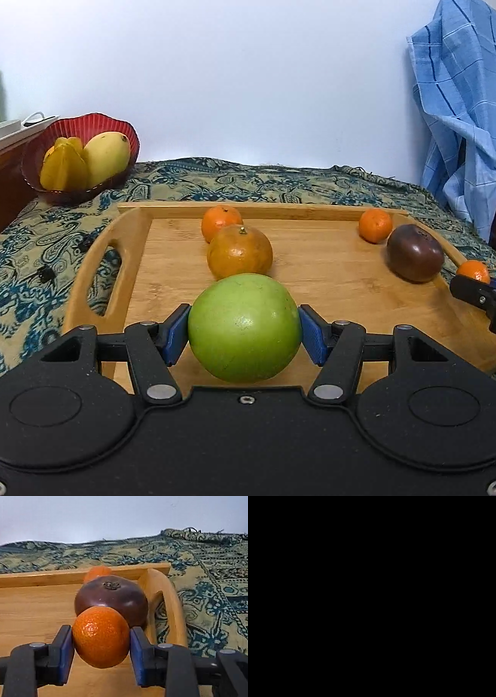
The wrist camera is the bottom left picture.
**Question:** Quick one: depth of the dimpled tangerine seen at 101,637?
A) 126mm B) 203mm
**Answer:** A) 126mm

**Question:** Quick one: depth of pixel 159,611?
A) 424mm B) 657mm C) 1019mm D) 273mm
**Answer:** D) 273mm

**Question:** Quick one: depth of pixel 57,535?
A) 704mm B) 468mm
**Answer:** A) 704mm

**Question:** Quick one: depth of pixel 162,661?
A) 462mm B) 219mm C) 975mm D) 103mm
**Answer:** D) 103mm

